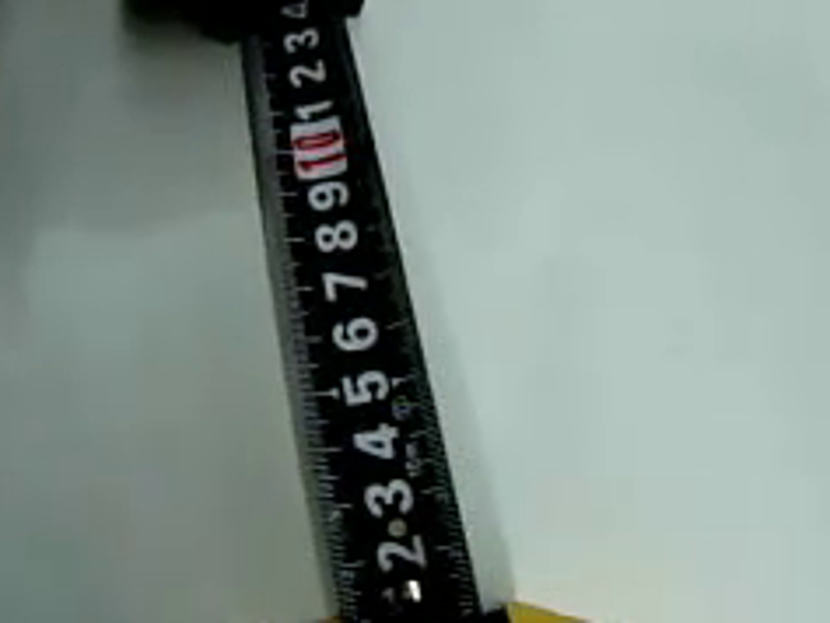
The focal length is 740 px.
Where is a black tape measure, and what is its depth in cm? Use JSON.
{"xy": [372, 456], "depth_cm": 11.7}
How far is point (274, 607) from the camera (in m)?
0.130
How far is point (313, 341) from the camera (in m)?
0.125
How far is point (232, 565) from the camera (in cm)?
13.3
